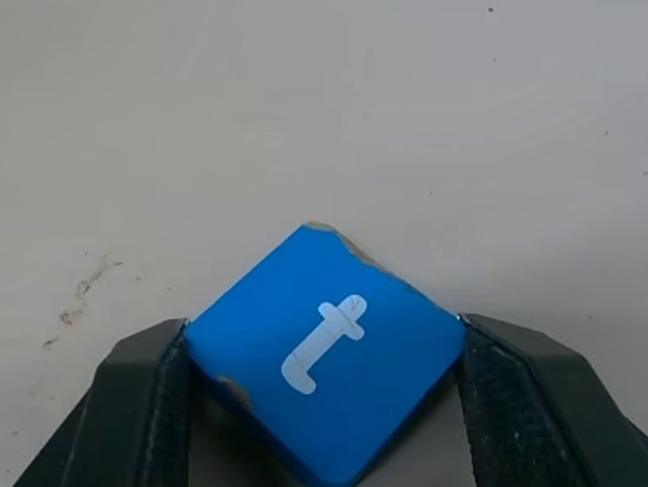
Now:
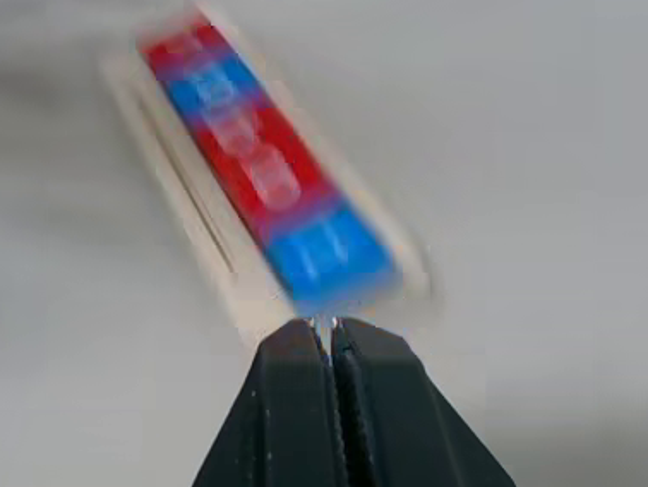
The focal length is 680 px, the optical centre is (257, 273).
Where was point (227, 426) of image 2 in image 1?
on the gripper
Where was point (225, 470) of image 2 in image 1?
on the gripper
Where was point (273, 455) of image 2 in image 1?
on the gripper
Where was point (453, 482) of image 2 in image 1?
on the gripper
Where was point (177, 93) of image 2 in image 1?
out of view
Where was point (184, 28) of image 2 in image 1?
out of view
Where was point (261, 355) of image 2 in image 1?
on the gripper
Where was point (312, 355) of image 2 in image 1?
on the gripper
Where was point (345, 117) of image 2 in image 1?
out of view
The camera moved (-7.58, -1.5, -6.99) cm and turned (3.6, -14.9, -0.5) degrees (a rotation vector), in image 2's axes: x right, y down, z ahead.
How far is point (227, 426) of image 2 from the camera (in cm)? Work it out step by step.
Same point in image 1: it moves with the camera, so can't triangulate
Estimated depth ≈ 7.5 cm
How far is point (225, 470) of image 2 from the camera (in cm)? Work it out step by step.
Same point in image 1: it moves with the camera, so can't triangulate
Estimated depth ≈ 6.8 cm
